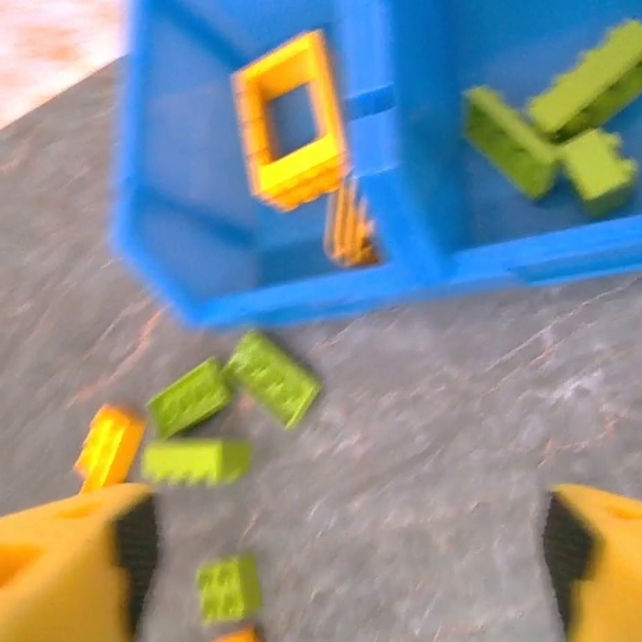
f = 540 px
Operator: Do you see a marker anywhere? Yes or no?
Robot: No.
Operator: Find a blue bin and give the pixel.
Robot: (318, 300)
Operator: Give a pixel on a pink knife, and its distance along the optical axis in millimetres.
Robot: The camera can't see the pink knife from here.
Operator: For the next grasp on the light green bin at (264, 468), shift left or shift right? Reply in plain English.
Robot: I don't see the light green bin anywhere in the frame.
